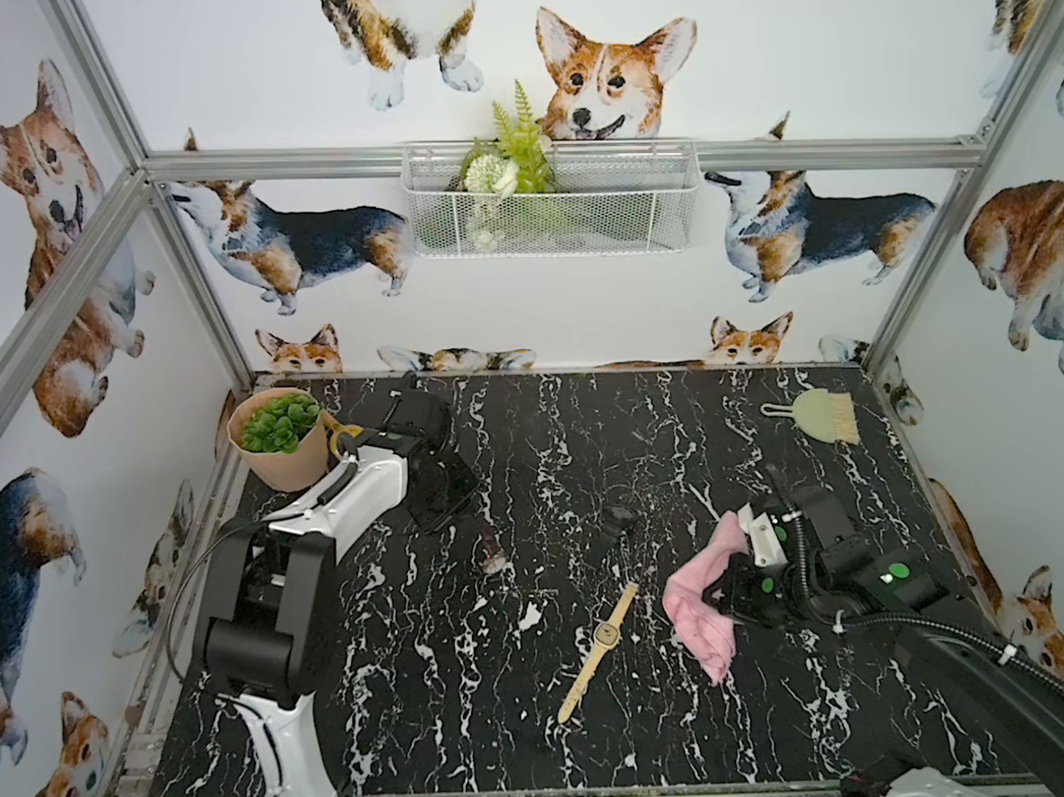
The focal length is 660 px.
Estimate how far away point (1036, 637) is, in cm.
90.6
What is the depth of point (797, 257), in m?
1.110
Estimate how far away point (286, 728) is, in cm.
54.8
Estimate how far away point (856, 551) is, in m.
0.615
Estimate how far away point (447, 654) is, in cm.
89.9
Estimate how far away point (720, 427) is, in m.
1.159
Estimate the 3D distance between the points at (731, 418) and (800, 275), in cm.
26.8
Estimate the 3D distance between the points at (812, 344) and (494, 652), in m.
0.822
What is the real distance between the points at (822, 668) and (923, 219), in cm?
71.1
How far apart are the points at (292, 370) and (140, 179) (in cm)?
43.6
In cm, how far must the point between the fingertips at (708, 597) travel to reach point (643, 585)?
17.3
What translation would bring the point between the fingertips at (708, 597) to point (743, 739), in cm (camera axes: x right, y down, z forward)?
5.2, 18.5, 2.9
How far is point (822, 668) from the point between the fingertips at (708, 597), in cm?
22.3
